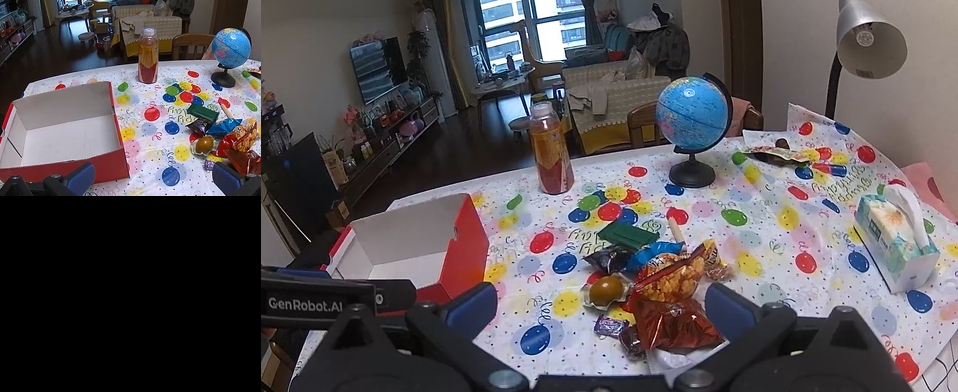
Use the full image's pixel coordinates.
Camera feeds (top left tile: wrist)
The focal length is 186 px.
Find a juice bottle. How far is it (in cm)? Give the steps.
Pixel: (147, 56)
Edge pixels: (138, 55), (158, 55)
Span in pixels = 158 - 138 = 20 px
Actual span ≈ 6.4 cm
Distance from the camera = focal length · actual span / span in pixels = 186 · 6.4 / 20 = 59.5 cm
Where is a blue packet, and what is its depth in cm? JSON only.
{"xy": [224, 125], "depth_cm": 43.4}
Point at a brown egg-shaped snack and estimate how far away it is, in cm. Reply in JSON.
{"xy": [204, 144], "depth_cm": 41.6}
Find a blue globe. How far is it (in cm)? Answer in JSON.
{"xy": [230, 49], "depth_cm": 52.3}
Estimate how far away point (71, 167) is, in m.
0.289
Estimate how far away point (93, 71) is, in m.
0.686
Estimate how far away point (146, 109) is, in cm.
53.0
